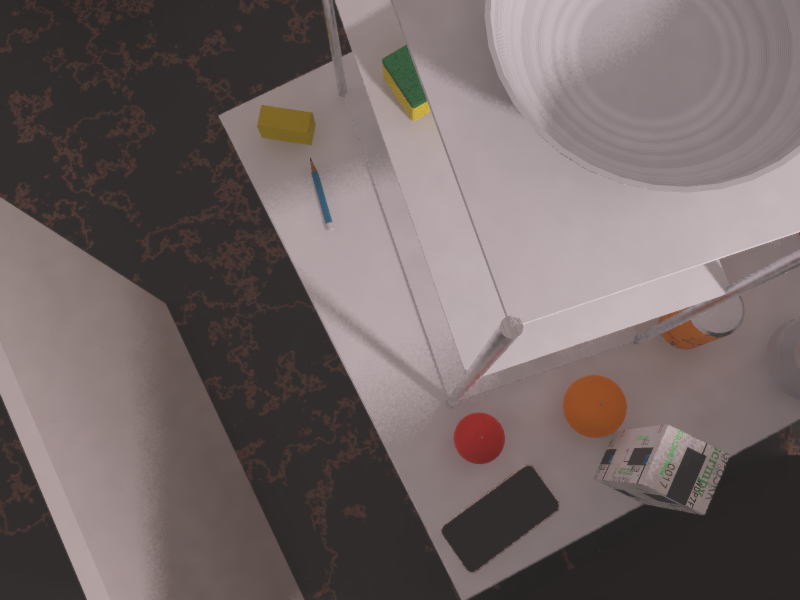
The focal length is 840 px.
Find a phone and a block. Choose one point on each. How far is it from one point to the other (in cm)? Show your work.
Phone: pixel (499, 518), depth ≈ 103.7 cm
Block: pixel (286, 125), depth ≈ 109.9 cm
Difference in the image plane ≈ 56.8 cm
Depth difference = 109.9 − 103.7 = 6.2 cm
Straight-line distance = √(difference in the image plane² + depth difference²) = √(56.8² + 6.2²) = 57.1 cm
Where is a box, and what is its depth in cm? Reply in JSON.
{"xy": [663, 468], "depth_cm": 83.9}
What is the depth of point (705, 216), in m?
0.46
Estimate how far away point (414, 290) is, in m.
1.09
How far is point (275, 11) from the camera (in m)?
1.97
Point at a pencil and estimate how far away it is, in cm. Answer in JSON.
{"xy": [321, 197], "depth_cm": 111.5}
